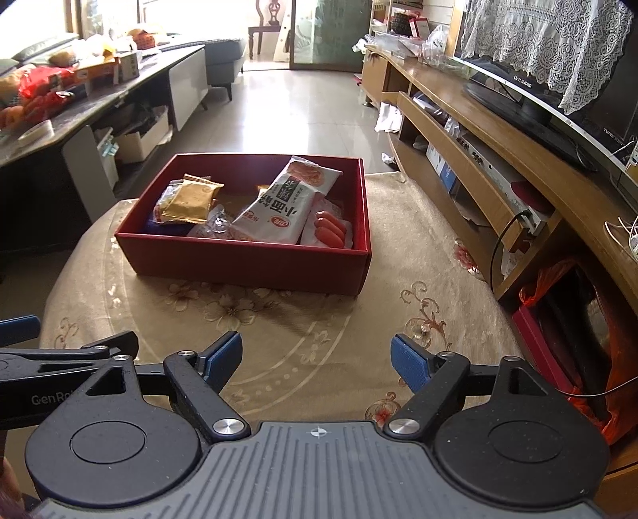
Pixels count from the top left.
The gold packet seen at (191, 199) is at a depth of 28.8cm.
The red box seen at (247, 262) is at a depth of 28.2cm.
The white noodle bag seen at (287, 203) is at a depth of 30.1cm.
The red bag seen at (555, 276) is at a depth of 36.7cm.
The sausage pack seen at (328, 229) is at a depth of 31.8cm.
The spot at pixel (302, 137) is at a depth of 114.9cm.
